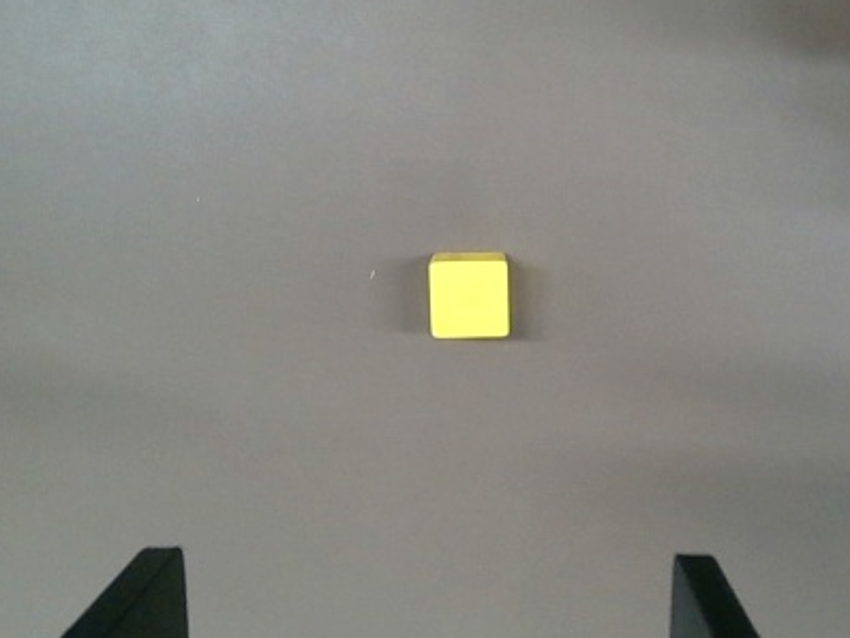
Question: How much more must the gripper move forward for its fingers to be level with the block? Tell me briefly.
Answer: Looks like 36.8 cm.

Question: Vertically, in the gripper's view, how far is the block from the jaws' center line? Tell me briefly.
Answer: 0.1 cm up in the tool frame.

